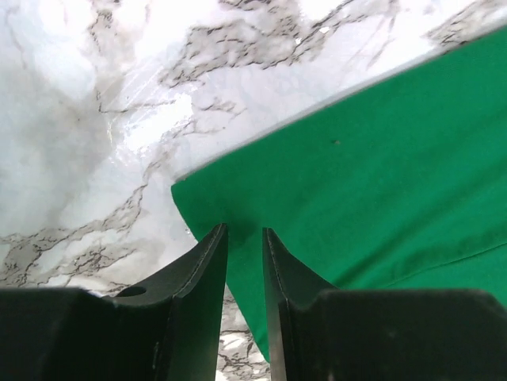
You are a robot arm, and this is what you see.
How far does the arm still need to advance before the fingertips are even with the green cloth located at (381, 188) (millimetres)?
21 millimetres
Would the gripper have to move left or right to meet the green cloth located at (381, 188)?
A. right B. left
A. right
